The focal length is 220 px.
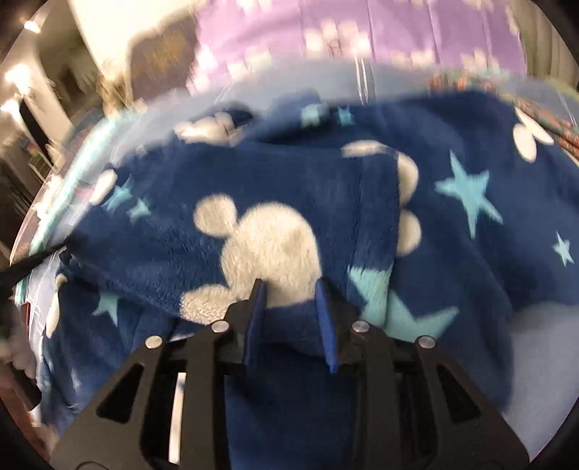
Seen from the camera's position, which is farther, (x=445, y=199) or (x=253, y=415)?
(x=445, y=199)

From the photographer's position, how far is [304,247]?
0.361ft

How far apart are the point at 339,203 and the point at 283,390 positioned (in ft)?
0.314

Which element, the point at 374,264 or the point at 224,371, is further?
the point at 374,264

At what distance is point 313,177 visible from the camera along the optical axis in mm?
123

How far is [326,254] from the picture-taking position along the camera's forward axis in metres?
0.107

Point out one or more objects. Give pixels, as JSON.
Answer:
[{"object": "light blue striped bedsheet", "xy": [543, 344]}]

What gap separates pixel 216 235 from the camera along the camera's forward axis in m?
0.118

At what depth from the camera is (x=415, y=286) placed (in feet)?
0.309

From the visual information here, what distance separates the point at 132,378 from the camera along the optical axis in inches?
1.85

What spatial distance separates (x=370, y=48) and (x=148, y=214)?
80.3 cm

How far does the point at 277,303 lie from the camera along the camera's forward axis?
10.2 centimetres

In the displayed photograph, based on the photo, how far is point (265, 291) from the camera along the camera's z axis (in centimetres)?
10.5

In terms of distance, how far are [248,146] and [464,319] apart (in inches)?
6.38

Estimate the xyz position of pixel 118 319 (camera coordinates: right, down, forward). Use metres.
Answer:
(-0.117, 0.061, 0.110)

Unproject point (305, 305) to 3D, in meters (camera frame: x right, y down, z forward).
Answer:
(0.007, 0.035, 0.100)

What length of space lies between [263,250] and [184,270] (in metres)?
0.046

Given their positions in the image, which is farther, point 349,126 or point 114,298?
point 349,126
